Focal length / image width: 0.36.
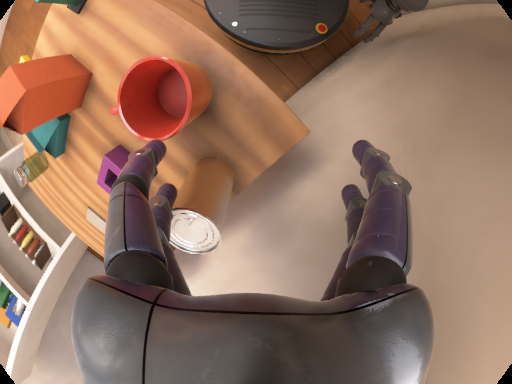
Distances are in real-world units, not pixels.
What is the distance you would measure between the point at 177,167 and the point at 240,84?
15.6cm

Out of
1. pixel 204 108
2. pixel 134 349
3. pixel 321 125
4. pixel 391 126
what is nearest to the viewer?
pixel 134 349

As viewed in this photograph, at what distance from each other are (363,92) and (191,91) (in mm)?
407

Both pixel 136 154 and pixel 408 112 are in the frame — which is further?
pixel 408 112

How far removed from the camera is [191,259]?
1.658 feet

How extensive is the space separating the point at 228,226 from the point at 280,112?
1.031 ft

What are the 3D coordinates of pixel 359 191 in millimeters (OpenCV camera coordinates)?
(93, 0, 149)

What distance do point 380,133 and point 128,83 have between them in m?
0.339

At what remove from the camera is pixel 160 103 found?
20.7 centimetres

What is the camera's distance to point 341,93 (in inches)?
17.24

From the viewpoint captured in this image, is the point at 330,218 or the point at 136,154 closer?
the point at 136,154

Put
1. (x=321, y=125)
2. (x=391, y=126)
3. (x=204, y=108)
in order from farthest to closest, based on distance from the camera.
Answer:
(x=321, y=125) → (x=391, y=126) → (x=204, y=108)

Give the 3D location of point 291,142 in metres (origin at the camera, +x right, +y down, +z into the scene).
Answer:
(0.049, -0.068, 0.245)

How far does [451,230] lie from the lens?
0.093 m

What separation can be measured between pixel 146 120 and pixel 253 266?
0.257 metres

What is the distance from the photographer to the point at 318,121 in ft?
1.439

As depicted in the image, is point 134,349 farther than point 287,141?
No

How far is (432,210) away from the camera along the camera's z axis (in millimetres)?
119

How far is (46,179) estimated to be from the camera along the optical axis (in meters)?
0.286

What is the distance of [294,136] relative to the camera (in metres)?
0.240

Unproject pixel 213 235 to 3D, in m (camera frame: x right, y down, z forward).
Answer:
(-0.043, 0.044, 0.183)

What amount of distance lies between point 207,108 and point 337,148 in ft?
0.752

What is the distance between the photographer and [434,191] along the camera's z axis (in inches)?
4.94
